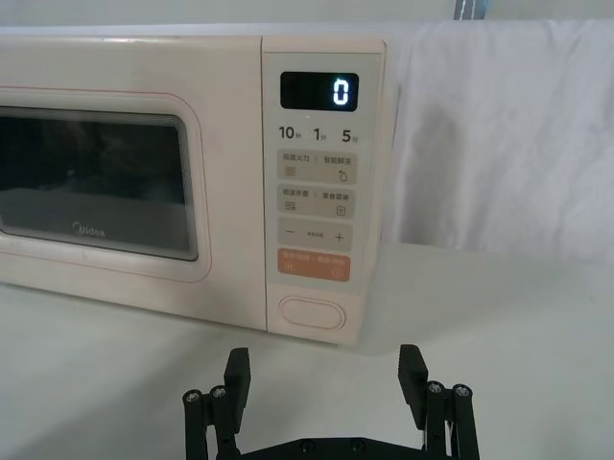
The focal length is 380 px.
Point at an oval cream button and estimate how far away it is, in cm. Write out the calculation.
Pixel: (311, 313)
Endpoints: (278, 307), (344, 318)
Size in the image = sqrt((344 - 278)**2 + (318 - 307)**2) = 67 px
Real size ~ 5.7 cm
Distance = focal length * real size / size in the image = 380 * 5.7 / 67 = 32.3 cm
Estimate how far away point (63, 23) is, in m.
0.834
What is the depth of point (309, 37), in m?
0.243
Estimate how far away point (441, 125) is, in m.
0.562
